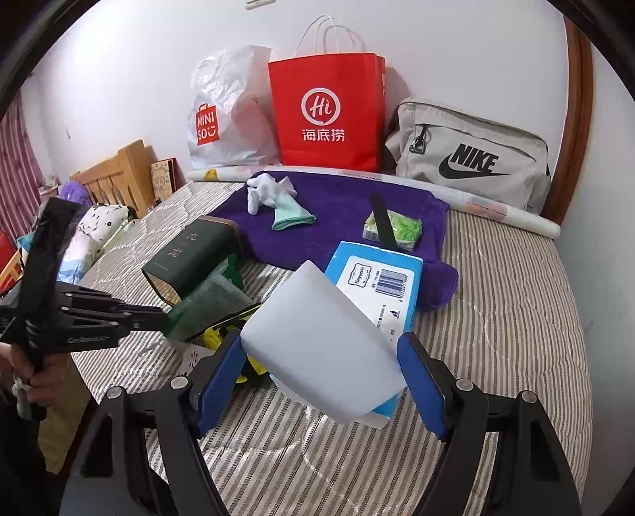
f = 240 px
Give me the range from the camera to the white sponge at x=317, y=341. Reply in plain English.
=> From where the picture was taken, the white sponge at x=317, y=341 is about 109 millimeters away.
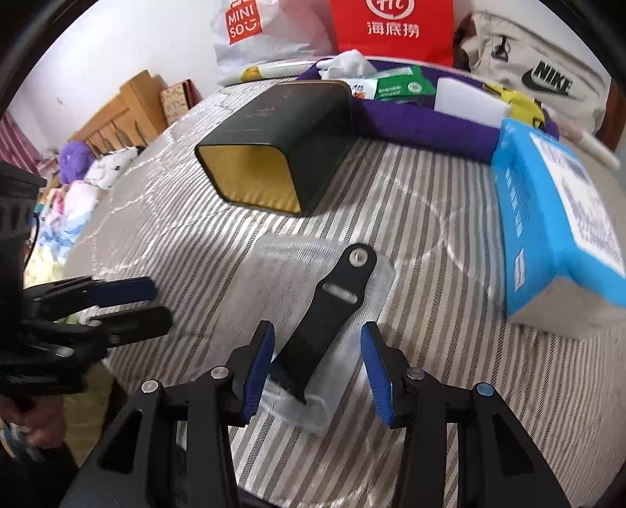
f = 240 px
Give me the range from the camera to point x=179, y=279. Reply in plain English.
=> From where the picture was taken, point x=179, y=279 is about 160 millimeters away.
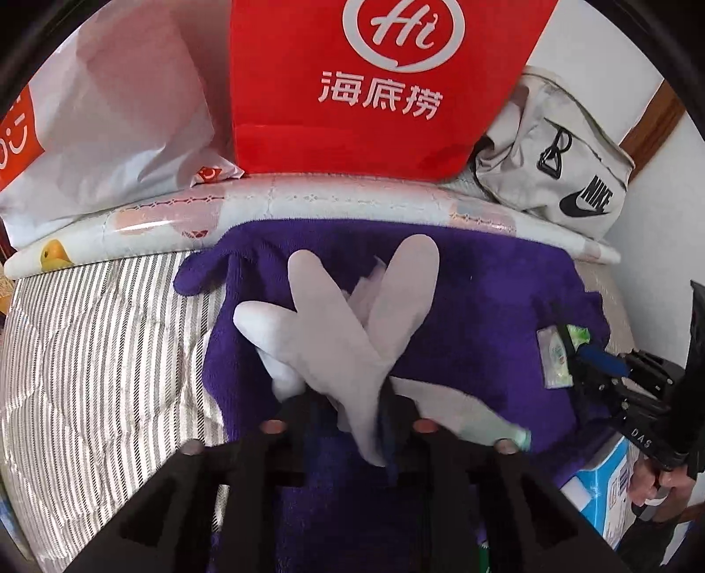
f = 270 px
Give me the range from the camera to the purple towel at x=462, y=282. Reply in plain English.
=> From where the picture was taken, the purple towel at x=462, y=282 is about 203 millimeters away.
